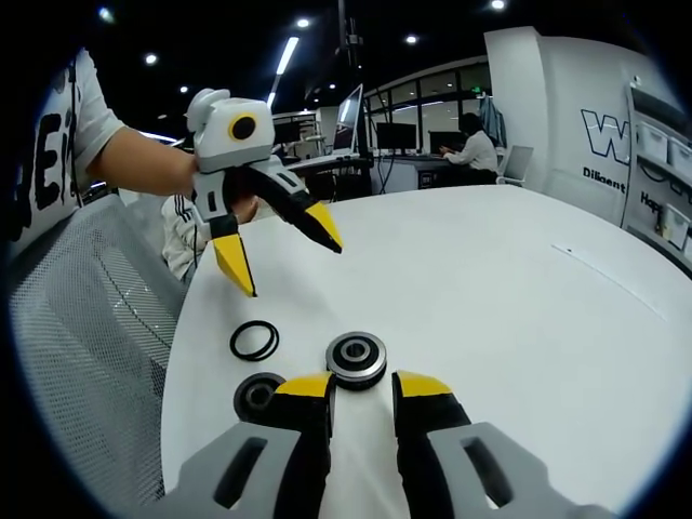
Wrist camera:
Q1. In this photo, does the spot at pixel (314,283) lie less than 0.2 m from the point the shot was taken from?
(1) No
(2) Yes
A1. 1

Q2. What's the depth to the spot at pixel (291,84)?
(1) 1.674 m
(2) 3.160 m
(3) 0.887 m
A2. 2

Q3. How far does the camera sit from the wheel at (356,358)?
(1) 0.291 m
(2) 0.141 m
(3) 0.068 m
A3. 2

